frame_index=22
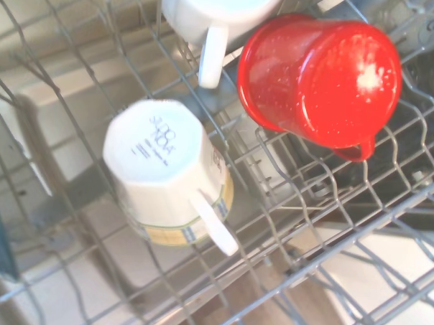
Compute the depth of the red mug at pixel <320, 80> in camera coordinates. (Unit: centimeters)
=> Depth: 26.1 cm.
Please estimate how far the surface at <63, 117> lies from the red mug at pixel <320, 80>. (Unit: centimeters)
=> Approximately 47.3 cm.
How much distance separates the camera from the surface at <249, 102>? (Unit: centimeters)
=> Estimated at 33.0 cm.
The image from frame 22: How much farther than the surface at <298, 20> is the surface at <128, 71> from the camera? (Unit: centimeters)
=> The surface at <128, 71> is 35.7 cm farther back.
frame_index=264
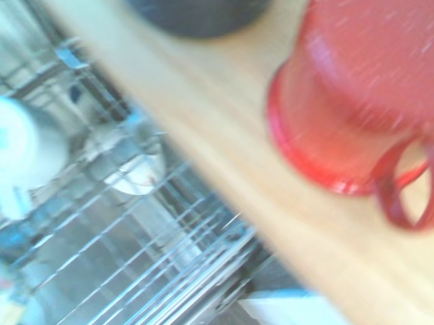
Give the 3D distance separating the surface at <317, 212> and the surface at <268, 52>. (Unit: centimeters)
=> approx 9.3 cm
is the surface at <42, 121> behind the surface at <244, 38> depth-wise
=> Yes.
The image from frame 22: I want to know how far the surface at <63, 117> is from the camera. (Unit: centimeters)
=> 63.8 cm.
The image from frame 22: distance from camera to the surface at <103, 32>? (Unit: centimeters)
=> Roughly 65.9 cm from the viewpoint.
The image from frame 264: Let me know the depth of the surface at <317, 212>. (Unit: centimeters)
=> Looks like 21.7 cm.
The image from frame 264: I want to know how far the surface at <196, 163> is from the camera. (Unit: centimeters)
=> I'd say 22.8 cm.
